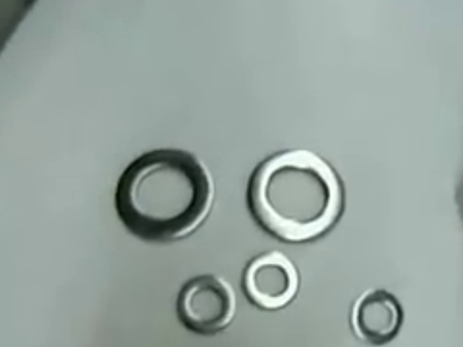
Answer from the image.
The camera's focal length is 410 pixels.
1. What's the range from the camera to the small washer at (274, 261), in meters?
0.138 meters
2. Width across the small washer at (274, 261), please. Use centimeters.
1.8 centimeters
